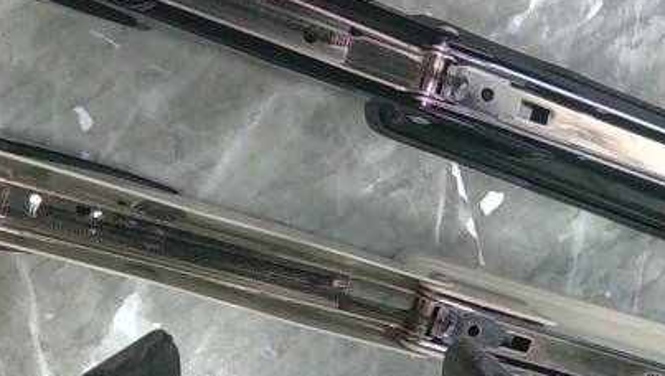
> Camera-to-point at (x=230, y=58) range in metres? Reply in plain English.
The estimated depth of the point at (x=230, y=58) from the camera is 0.208 meters.
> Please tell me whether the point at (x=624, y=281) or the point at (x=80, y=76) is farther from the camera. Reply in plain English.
Measured from the camera, the farther of the point at (x=624, y=281) and the point at (x=80, y=76) is the point at (x=624, y=281).
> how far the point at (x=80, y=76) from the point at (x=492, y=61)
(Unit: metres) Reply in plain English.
The 3D distance between the point at (x=80, y=76) and the point at (x=492, y=61) comes to 0.113 meters.
